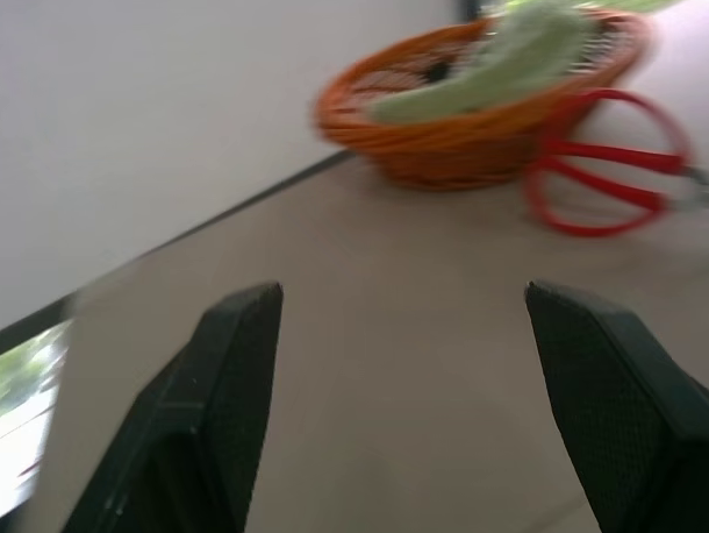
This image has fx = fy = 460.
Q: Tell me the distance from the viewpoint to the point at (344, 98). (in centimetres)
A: 41 centimetres or so.
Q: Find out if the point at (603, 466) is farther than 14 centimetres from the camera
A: no
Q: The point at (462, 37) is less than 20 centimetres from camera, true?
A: no
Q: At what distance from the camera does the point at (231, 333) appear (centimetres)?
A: Roughly 7 centimetres.
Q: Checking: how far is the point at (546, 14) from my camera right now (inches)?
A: 14 inches.
